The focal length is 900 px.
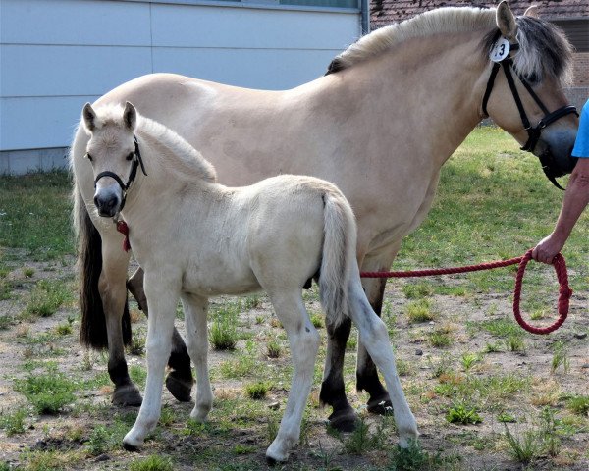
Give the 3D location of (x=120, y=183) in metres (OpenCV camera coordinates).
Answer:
(-0.79, -0.23, 4.11)

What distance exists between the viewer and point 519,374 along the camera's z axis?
5.48 m

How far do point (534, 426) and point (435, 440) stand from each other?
0.55 meters

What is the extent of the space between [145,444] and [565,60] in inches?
115

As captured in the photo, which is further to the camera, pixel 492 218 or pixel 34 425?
pixel 492 218

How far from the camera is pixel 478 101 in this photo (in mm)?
4891

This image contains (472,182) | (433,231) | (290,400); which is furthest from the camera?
(472,182)

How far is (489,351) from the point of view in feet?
19.7

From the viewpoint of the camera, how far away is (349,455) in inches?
168

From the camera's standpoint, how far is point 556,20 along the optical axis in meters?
26.6

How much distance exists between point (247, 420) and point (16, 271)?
14.4 feet

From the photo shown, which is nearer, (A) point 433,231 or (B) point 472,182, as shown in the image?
(A) point 433,231

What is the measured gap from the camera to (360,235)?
4.77m

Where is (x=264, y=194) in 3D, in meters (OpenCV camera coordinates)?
(-0.14, -0.19, 4.11)

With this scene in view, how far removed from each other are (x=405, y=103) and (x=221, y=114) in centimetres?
117

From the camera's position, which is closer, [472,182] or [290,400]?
[290,400]

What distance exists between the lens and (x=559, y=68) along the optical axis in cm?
472

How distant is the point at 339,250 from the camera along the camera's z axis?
13.0ft

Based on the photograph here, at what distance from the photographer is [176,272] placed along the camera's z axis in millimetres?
4301

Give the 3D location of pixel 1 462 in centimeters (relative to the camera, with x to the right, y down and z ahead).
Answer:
(-131, 101, 403)

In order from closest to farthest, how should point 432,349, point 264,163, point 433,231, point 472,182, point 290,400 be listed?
point 290,400 → point 264,163 → point 432,349 → point 433,231 → point 472,182

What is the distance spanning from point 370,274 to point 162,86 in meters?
1.97

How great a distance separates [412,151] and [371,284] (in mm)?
826
